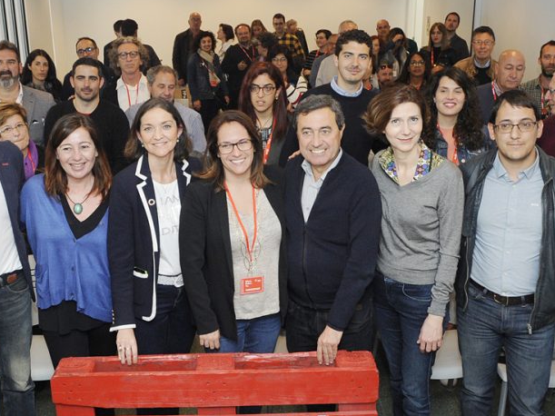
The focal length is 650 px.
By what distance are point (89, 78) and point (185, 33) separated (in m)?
5.99

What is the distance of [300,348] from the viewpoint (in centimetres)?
274

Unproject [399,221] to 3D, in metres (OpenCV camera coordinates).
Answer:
(0.47, 0.05, 2.58)

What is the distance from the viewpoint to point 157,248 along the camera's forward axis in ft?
8.42

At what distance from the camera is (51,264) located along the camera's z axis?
2.58 meters

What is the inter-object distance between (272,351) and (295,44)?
360 inches

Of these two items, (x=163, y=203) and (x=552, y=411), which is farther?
(x=552, y=411)

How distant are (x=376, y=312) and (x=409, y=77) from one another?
16.8 ft

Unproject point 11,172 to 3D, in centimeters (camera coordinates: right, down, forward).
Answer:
(-109, -15, 260)

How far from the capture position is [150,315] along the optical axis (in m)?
2.59

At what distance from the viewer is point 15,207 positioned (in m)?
2.58

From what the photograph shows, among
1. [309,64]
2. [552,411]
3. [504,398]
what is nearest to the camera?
[504,398]

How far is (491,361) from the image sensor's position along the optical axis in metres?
2.71

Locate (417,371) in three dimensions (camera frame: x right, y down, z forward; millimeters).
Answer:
(579, 681, 2746)

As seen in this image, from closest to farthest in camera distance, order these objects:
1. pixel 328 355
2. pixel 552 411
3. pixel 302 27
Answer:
1. pixel 328 355
2. pixel 552 411
3. pixel 302 27

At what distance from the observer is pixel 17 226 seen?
259cm

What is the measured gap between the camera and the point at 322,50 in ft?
33.1

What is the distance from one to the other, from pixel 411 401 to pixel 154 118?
1602mm

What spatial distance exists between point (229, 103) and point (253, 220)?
241 inches

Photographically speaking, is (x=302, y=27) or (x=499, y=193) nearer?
(x=499, y=193)

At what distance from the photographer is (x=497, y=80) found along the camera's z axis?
5.01 meters

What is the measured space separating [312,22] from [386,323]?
13554 millimetres

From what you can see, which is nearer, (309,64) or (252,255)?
(252,255)
